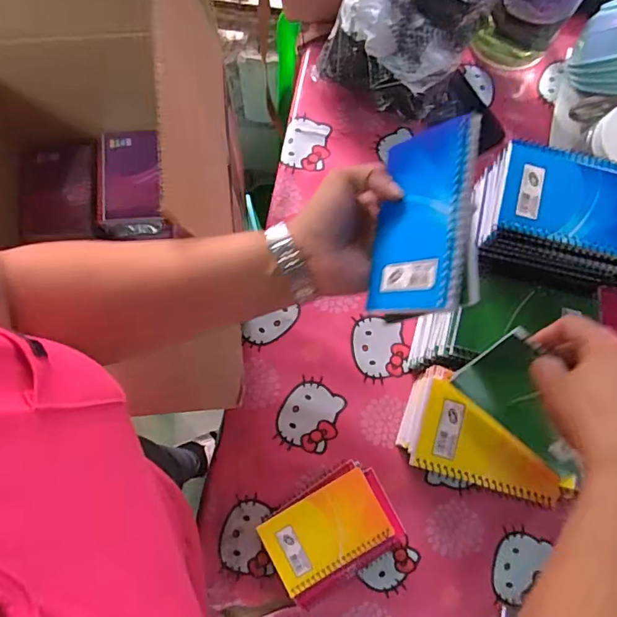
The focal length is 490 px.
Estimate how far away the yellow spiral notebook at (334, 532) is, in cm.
54.6
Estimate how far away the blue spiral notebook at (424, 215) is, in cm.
33.9
